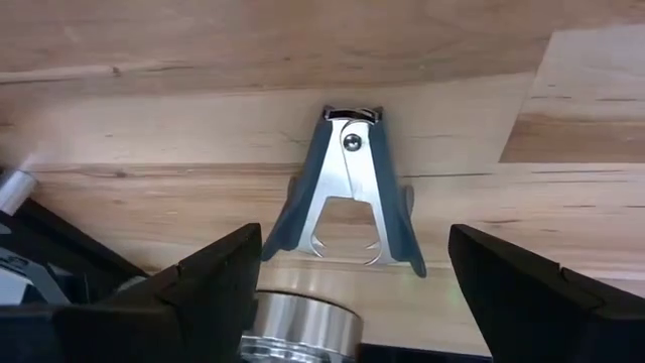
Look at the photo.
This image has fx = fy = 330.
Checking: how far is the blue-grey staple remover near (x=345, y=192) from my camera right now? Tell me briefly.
Its depth is about 96 millimeters.
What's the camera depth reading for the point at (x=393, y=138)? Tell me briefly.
I'd say 104 millimeters.
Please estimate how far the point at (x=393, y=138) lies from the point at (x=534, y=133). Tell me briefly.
I'd say 40 millimeters.
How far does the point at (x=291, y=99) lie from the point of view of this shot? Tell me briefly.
Around 96 millimeters.
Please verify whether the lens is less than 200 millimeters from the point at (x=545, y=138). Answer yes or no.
yes
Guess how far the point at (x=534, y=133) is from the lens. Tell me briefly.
Looks like 94 millimeters.
